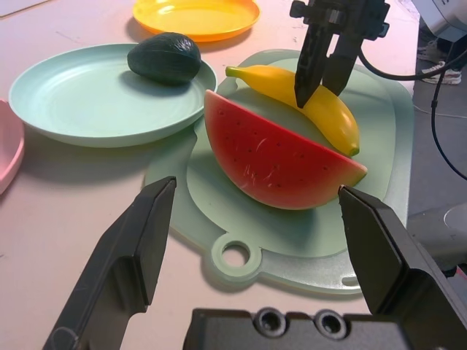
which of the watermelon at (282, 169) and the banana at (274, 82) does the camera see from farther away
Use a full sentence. Measured from the camera, the farther of the watermelon at (282, 169) and the banana at (274, 82) is the banana.
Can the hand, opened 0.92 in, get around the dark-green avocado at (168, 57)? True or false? false
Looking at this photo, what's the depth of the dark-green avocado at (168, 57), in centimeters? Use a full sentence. From where the picture was taken, the dark-green avocado at (168, 57) is about 29.4 cm away.
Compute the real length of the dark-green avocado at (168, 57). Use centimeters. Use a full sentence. At its longest, the dark-green avocado at (168, 57) measures roughly 8.1 cm.
